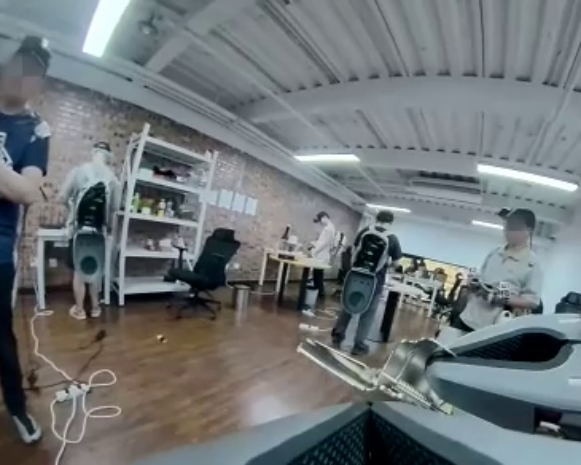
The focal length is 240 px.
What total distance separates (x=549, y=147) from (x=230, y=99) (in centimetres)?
474.1

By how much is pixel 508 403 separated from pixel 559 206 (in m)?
6.10

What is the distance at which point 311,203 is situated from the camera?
20.729 feet

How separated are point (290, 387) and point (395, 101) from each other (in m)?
2.91

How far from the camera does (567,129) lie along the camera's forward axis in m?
1.56

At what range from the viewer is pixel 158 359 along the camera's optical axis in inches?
69.75

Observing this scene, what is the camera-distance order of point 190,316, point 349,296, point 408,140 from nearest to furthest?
point 349,296 < point 190,316 < point 408,140

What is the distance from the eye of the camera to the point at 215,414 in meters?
1.24

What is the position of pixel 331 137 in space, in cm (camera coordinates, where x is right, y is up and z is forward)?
(70.8, 181.4, 456.6)

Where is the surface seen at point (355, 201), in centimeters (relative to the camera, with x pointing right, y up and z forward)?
(165.4, 84.9, 621.1)

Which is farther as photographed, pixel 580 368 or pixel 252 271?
pixel 252 271

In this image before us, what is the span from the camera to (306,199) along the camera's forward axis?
6178 millimetres

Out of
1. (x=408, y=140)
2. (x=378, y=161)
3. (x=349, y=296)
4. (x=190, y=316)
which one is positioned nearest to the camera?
(x=349, y=296)

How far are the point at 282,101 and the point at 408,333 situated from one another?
3.79 m

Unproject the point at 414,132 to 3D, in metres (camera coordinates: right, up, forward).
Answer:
(1.798, 1.638, 3.381)

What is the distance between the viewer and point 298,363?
6.597ft

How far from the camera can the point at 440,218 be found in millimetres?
4946

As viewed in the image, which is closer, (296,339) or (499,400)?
(499,400)

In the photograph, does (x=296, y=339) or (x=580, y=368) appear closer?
(x=580, y=368)

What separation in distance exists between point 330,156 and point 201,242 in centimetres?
249.0

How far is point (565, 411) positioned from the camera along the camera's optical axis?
0.134 feet

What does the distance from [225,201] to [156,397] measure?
3.54 metres

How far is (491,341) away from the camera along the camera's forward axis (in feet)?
0.35
